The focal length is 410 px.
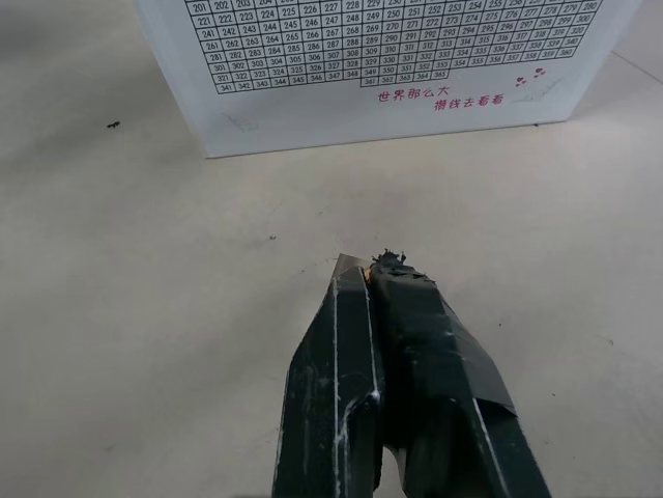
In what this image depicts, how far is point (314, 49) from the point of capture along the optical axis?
14.1 cm

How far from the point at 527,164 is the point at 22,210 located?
0.694ft

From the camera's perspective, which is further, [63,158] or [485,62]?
[63,158]

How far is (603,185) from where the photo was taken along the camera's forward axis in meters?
0.164

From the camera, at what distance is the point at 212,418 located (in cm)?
12.4

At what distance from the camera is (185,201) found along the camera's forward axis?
168 millimetres

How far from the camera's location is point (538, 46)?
0.476 ft

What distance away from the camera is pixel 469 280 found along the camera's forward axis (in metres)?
0.146

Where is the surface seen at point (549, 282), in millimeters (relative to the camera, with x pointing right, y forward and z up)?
(79, 145, -14)

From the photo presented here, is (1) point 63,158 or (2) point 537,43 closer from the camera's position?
(2) point 537,43

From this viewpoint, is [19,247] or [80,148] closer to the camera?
[19,247]

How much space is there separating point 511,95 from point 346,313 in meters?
0.135

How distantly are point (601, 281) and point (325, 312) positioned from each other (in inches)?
4.75

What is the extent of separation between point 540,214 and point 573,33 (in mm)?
64

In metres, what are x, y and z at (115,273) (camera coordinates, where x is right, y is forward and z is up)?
(-0.079, 0.151, -0.011)

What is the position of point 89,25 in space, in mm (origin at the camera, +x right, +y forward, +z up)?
(-134, 226, 122)

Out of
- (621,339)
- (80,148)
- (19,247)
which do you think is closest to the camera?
(621,339)

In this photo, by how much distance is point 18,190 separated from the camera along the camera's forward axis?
17.1cm

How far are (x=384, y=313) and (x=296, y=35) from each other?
106 millimetres

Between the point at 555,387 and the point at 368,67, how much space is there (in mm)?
125

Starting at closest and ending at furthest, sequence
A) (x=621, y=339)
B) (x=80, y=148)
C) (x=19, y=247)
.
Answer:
1. (x=621, y=339)
2. (x=19, y=247)
3. (x=80, y=148)

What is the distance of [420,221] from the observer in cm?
16.0

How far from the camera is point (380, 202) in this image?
0.544 ft
